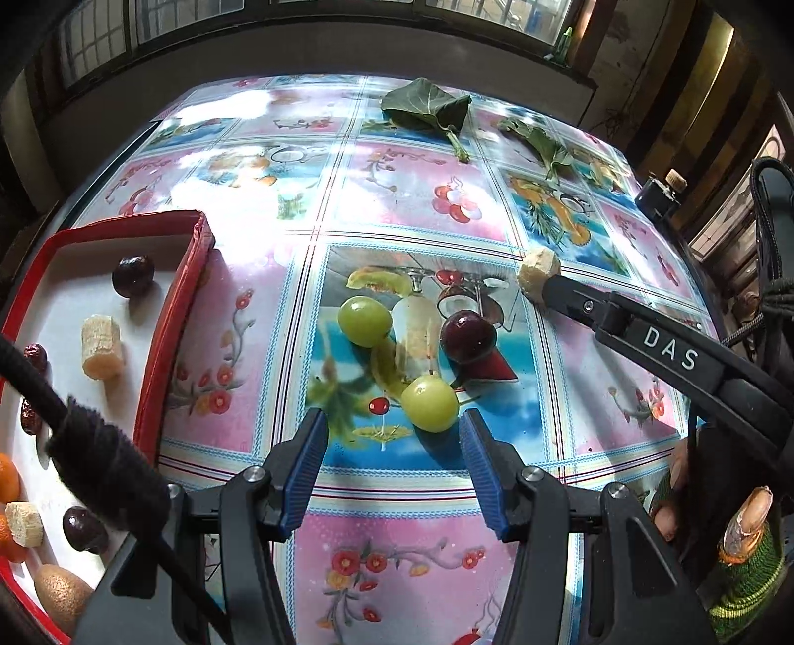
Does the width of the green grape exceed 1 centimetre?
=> yes
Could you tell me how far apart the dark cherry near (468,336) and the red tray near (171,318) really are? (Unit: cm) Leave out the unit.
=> 14.2
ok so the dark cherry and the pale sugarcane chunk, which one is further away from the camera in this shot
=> pale sugarcane chunk
